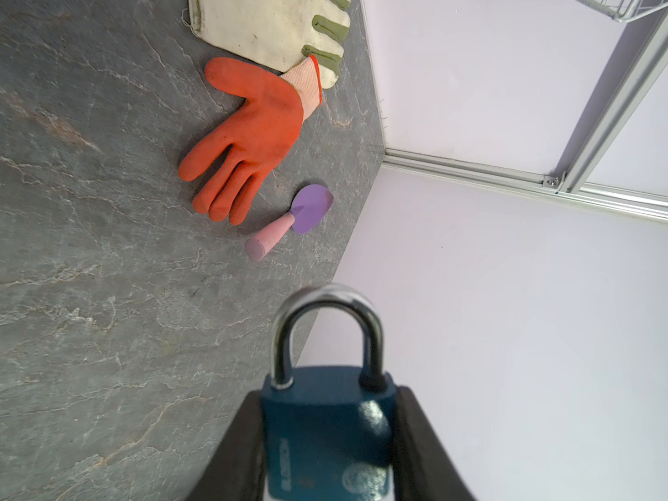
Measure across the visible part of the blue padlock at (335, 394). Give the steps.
Real size ≈ 3.6 cm
Edge pixels: (260, 394), (395, 394)
Size in the image = 395 − 260 = 135 px
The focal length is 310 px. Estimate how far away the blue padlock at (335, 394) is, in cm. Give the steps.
Depth = focal length × real size / size in the image = 310 × 3.6 / 135 = 8.3 cm
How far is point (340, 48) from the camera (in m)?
0.424
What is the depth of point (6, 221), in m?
0.183
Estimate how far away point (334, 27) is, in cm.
40.6
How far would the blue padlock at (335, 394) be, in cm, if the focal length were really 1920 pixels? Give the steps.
Depth = focal length × real size / size in the image = 1920 × 3.6 / 135 = 51.2 cm
